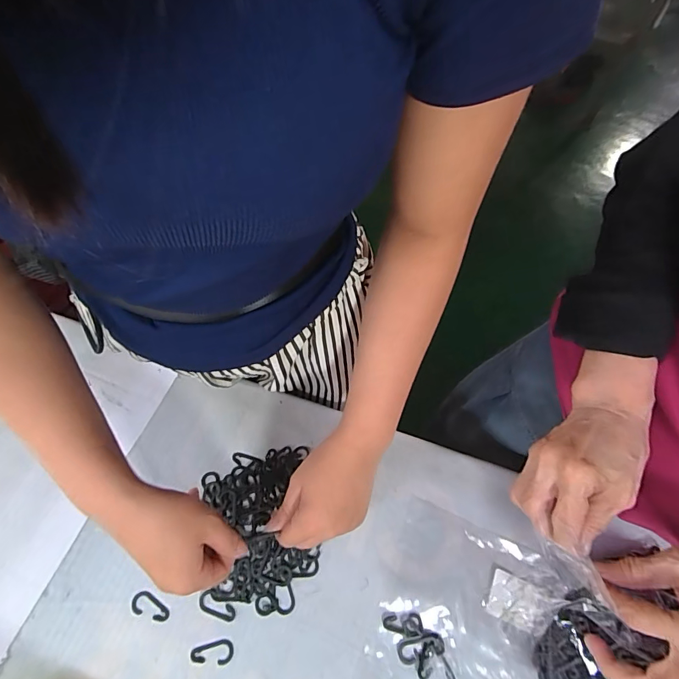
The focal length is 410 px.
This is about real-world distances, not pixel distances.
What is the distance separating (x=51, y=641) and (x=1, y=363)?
280 millimetres

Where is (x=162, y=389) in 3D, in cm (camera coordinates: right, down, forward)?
(-20.7, 5.8, 48.3)

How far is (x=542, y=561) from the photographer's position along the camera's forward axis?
40.9 centimetres

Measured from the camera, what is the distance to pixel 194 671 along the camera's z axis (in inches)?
14.30

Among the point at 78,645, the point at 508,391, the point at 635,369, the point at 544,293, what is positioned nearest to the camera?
the point at 635,369

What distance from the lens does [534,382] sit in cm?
47.8

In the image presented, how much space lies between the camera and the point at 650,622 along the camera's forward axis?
256 mm

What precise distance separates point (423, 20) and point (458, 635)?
46.1 centimetres

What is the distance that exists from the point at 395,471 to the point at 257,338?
0.738ft

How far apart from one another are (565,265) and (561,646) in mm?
1624

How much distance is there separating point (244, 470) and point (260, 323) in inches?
7.87

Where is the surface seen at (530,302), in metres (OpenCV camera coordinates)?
(0.802, -0.155, 1.736)

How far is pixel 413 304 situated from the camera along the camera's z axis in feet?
1.05

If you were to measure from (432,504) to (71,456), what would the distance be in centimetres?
33.1

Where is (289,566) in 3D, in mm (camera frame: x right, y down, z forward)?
(-49, 219, 401)

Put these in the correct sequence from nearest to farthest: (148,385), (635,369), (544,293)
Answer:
(635,369), (148,385), (544,293)

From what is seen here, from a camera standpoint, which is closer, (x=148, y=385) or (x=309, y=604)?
(x=309, y=604)

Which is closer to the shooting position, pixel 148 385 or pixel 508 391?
pixel 148 385

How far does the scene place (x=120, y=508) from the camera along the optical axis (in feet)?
0.91

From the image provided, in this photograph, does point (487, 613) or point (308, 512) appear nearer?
point (308, 512)

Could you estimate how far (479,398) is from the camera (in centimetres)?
62.2

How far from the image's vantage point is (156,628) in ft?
1.24

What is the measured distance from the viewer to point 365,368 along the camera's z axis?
1.112 feet
